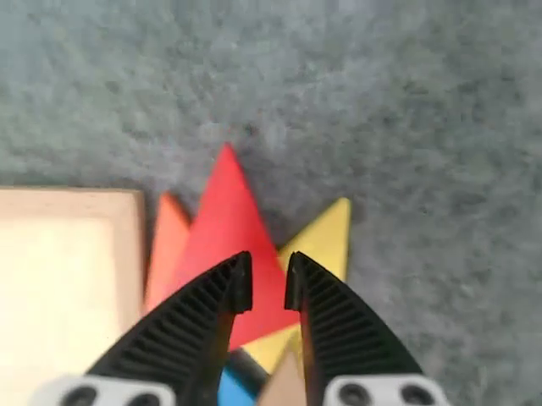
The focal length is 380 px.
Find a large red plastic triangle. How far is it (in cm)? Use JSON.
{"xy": [229, 227], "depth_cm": 14.8}
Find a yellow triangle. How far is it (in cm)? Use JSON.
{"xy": [323, 240], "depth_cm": 15.0}
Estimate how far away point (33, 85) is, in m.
0.143
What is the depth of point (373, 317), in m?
0.096
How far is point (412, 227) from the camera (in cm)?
15.6
